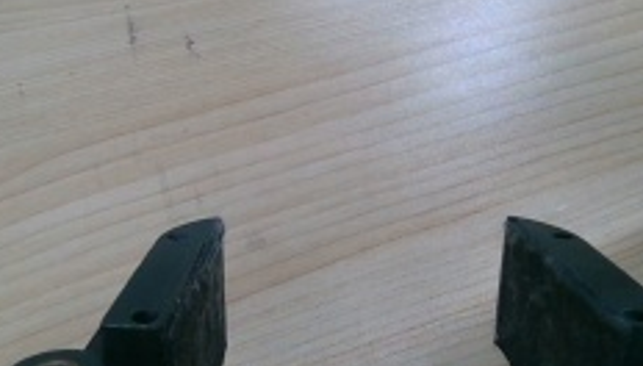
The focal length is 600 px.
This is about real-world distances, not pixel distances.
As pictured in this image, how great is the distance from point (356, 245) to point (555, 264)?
82 millimetres

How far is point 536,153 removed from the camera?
186 millimetres

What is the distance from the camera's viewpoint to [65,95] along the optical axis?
0.21 meters

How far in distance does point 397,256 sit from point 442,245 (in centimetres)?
1.3

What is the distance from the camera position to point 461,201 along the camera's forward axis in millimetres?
174

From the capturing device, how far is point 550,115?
19.8 cm

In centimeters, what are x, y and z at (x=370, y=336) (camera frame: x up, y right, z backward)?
(-3.8, 1.2, -14.5)

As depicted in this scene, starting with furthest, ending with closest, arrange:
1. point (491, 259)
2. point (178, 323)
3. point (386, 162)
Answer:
1. point (386, 162)
2. point (491, 259)
3. point (178, 323)

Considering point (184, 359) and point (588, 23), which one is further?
point (588, 23)

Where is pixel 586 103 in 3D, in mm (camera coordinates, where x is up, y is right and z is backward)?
(25, 86, -201)

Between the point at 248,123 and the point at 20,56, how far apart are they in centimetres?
10.2

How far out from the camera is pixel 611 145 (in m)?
0.19

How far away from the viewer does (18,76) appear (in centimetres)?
22.4

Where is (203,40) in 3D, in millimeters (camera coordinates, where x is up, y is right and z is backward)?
(54, -45, -235)

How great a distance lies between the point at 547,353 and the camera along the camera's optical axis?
8.9cm

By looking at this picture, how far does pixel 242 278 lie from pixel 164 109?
78mm

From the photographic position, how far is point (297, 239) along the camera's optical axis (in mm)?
167

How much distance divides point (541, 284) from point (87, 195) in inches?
5.50

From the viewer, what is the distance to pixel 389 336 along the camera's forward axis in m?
0.14

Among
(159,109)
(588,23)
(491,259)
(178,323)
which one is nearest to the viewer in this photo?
(178,323)

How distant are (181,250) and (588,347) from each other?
58 millimetres

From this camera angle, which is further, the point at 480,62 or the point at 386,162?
the point at 480,62
